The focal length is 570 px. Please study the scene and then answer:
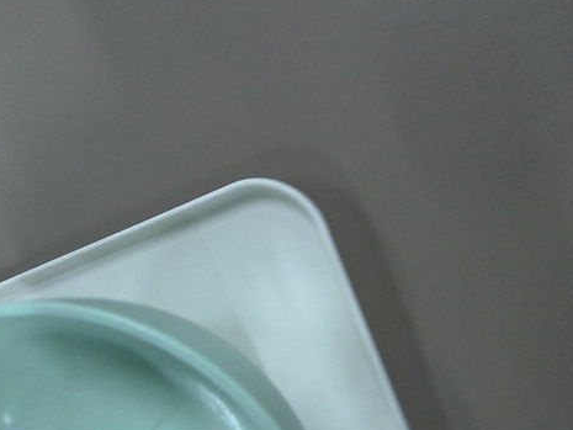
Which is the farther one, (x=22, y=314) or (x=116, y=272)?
(x=116, y=272)

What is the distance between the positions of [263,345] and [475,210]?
12.1 cm

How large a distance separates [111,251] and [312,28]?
15.6 cm

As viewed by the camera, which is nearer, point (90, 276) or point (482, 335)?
point (482, 335)

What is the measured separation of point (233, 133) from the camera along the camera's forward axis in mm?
278

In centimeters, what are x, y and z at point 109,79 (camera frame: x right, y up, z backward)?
(-9.2, 7.1, -29.7)

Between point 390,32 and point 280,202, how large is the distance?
0.091 m

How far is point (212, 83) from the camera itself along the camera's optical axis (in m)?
0.278

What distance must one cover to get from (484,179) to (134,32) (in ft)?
0.603

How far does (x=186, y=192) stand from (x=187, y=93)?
50mm

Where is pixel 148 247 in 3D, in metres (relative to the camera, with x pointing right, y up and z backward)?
(-0.073, -0.017, -0.298)

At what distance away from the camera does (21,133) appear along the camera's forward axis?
32.0 cm

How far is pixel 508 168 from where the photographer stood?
0.240 metres

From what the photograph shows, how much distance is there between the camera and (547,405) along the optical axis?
248mm

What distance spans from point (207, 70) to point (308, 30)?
0.054 m

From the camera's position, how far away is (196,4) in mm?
276

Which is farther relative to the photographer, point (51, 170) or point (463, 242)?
point (51, 170)

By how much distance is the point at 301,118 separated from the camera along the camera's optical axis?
266mm

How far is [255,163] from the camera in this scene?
27.6cm

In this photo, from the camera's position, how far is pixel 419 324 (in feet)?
0.856

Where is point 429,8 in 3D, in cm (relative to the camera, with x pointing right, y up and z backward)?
(6.0, 8.7, -24.2)

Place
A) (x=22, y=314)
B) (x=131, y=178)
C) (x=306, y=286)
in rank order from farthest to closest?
(x=131, y=178) → (x=306, y=286) → (x=22, y=314)

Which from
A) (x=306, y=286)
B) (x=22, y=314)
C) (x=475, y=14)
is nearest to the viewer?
(x=22, y=314)
